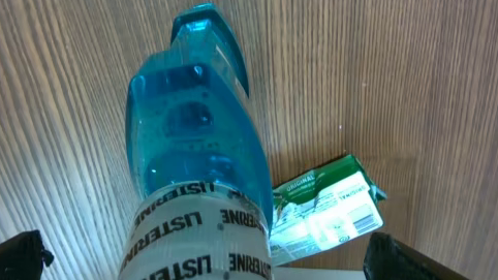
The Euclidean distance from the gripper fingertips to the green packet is 0.14 m.
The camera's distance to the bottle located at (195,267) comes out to 0.06 m.
